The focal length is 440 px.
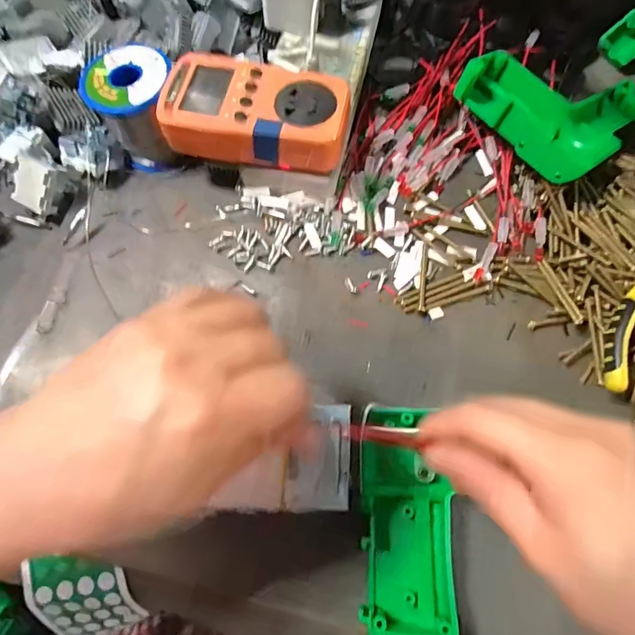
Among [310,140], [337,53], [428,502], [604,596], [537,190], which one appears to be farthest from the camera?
[337,53]

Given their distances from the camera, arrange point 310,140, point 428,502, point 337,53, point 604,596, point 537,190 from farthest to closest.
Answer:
point 337,53, point 537,190, point 310,140, point 428,502, point 604,596

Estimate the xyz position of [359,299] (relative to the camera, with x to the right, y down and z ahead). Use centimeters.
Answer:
(3.0, -1.3, 32.2)

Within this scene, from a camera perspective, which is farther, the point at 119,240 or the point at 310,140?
the point at 119,240

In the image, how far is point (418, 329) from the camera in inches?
12.35

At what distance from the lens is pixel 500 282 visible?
32.4 centimetres

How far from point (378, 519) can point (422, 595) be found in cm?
4.5

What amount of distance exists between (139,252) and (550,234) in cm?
30.9

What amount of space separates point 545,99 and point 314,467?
319mm

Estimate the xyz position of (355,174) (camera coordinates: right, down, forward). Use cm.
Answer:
(3.0, -11.2, 35.0)

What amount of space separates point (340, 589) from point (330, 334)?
158mm

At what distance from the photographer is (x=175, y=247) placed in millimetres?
339

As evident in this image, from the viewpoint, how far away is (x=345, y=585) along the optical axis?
10.42 inches

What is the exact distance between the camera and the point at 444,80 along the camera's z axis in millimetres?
372

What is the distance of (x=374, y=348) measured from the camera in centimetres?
30.9

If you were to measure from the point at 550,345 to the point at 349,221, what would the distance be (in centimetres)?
16.8

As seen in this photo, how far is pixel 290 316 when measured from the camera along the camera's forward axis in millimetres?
319

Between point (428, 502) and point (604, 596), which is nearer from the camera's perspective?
point (604, 596)

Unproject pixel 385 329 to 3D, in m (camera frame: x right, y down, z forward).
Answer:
(0.048, 0.009, 0.314)

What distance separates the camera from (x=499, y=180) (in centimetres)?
34.7

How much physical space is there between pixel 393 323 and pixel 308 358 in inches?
2.58

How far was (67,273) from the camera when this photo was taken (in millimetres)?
329

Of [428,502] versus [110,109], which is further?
[110,109]
